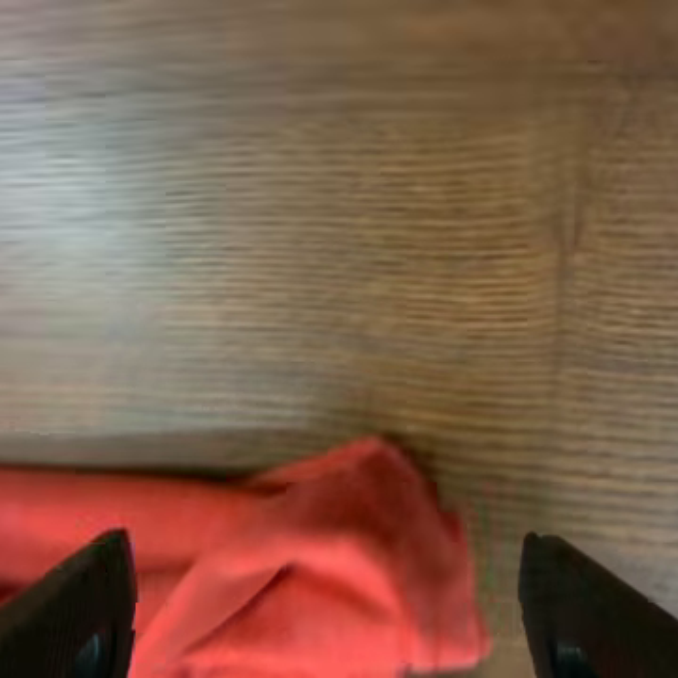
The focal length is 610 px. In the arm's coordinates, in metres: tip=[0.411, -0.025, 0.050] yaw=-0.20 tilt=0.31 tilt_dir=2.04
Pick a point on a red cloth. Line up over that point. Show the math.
Red cloth: at (306, 564)
Where the gripper would land: (386, 435)
Error right in the picture ≈ -0.016 m
Error up in the picture ≈ -0.025 m
Picture right, in the arm's axes = (cos(yaw), sin(yaw)) = (cos(-0.20), sin(-0.20)) = (0.980, -0.199)
Picture up, in the arm's axes = (-sin(yaw), cos(yaw)) = (0.199, 0.980)
Move = error right × picture right + error up × picture up = -0.016 × (0.980, -0.199) + (-0.025) × (0.199, 0.980) = (-0.021, -0.021) m
Target = tip + move = (0.411, -0.025) + (-0.021, -0.021) = (0.390, -0.046) m
Distance to move = √((-0.021)² + (-0.021)²) = 0.030 m
Already lined up (within 0.02 m)? 0.030 ≥ 0.02, so no
